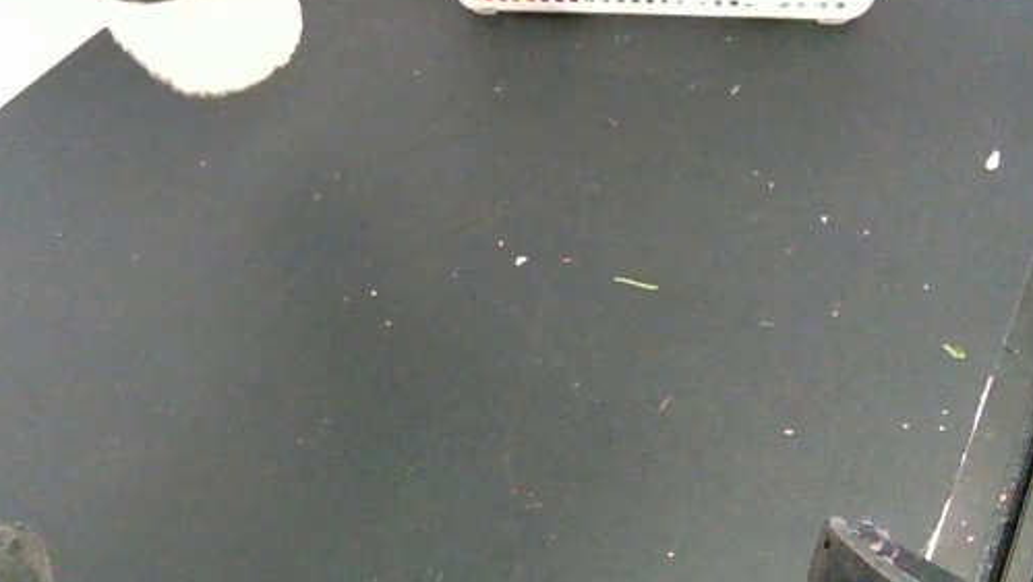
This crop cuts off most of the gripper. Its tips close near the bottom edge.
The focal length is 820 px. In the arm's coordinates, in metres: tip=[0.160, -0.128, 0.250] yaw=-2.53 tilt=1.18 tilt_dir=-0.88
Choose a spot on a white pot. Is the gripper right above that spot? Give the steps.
White pot: at (212, 40)
Spot straight below the gripper: below the picture
Error right in the picture ≈ -0.139 m
Error up in the picture ≈ 0.327 m
Picture right, in the arm's axes = (cos(yaw), sin(yaw)) = (cos(-2.53), sin(-2.53)) = (-0.819, -0.574)
Picture up, in the arm's axes = (-sin(yaw), cos(yaw)) = (0.574, -0.819)
Move = error right × picture right + error up × picture up = -0.139 × (-0.819, -0.574) + 0.327 × (0.574, -0.819) = (0.302, -0.188) m
New position = tip + move = (0.160, -0.128) + (0.302, -0.188) = (0.462, -0.316) m
Length of the move = √(0.302² + (-0.188)²) = 0.356 m
Lined up (within 0.02 m)? 0.356 ≥ 0.02, so no
